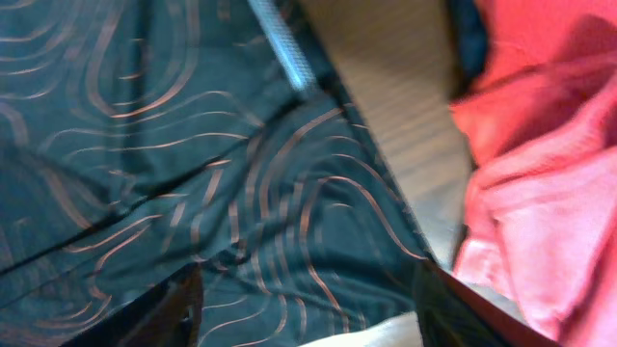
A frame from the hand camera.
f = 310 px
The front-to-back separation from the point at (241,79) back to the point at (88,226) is 0.040 m.
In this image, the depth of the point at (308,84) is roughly 0.186 m.
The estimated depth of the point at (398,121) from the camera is 0.186 m.
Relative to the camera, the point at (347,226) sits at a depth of 0.207 m.
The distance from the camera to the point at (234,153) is 0.203 m.
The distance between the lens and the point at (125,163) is 0.214 m.
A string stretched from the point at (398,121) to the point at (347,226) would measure 0.074 m.
